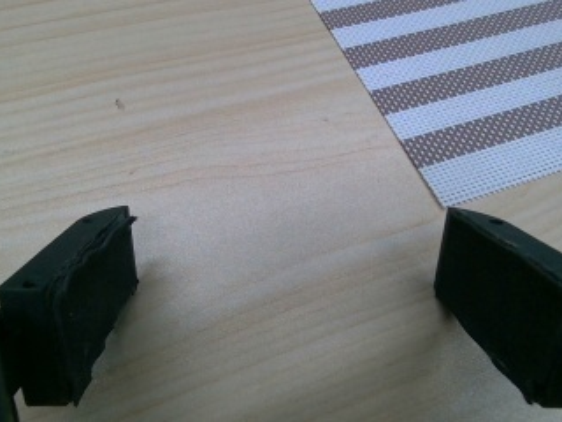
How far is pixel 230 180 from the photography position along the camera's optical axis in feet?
0.378

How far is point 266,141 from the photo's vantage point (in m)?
0.123

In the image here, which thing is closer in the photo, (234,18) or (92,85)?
(92,85)

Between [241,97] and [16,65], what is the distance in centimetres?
8.5

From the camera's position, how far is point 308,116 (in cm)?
12.9

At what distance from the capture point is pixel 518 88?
141 mm

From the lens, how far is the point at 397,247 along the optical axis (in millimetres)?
109

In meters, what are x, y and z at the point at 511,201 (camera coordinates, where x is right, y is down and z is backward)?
(0.069, -0.003, -0.118)

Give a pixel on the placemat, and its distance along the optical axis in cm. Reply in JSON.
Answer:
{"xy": [497, 97], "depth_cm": 13.8}

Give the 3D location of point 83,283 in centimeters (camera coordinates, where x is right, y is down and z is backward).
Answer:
(-3.6, 1.3, -6.6)

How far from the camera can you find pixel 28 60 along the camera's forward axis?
0.133 metres

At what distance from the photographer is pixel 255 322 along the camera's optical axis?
96mm

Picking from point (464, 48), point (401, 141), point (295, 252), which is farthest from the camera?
point (464, 48)

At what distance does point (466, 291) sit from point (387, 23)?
0.116 m

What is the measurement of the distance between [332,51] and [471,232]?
0.094m

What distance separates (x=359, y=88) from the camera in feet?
0.447

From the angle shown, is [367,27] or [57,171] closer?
[57,171]

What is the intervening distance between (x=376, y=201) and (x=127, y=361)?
0.265 feet
